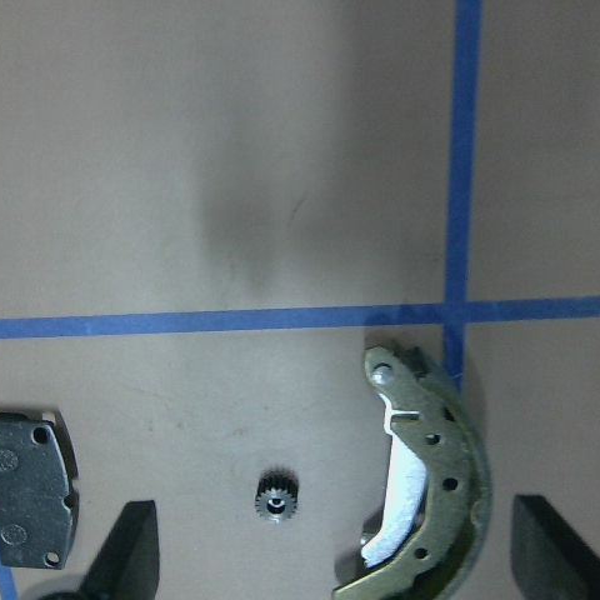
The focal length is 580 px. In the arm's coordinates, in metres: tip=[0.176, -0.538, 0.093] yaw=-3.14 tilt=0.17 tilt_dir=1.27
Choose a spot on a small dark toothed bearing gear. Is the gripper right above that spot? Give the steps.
Small dark toothed bearing gear: at (275, 500)
Spot straight below the gripper: (325, 357)
Error right in the picture ≈ -0.025 m
Error up in the picture ≈ -0.075 m
Picture right, in the arm's axes = (cos(yaw), sin(yaw)) = (cos(-3.14), sin(-3.14)) = (-1.000, -0.002)
Picture up, in the arm's axes = (-sin(yaw), cos(yaw)) = (0.002, -1.000)
Move = error right · picture right + error up · picture up = -0.025 · (-1.000, -0.002) + (-0.075) · (0.002, -1.000) = (0.025, 0.075) m
Goal = tip + move = (0.176, -0.538) + (0.025, 0.075) = (0.201, -0.463) m
Distance to move = √(0.025² + 0.075²) = 0.079 m
Lined up (within 0.02 m)? 0.079 ≥ 0.02, so no
